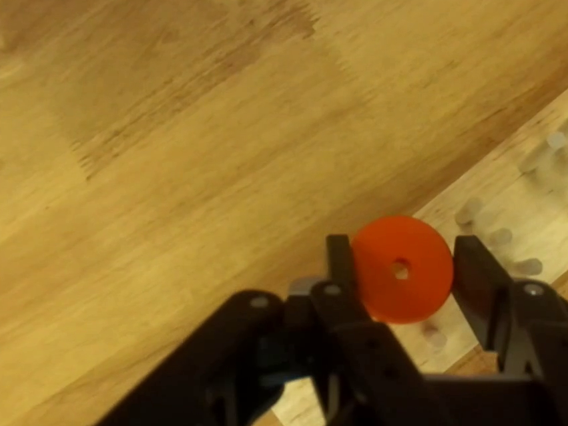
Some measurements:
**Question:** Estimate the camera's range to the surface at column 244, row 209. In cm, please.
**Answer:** 22.5 cm.

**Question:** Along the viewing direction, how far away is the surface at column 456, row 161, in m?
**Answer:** 0.211 m.

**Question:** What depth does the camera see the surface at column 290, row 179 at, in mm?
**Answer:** 223 mm.

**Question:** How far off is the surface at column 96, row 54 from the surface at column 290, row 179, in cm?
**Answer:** 12.1 cm.

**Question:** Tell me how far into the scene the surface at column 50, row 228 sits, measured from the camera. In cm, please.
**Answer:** 24.1 cm.

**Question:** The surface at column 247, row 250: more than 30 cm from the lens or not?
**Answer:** No.

